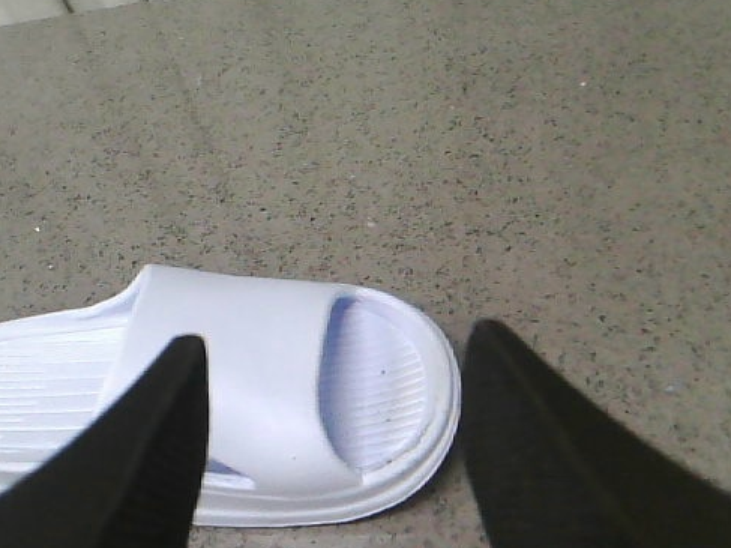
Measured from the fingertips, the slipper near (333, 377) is 6.6 inches away.
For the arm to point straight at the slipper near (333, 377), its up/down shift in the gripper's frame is 3.8 inches down.
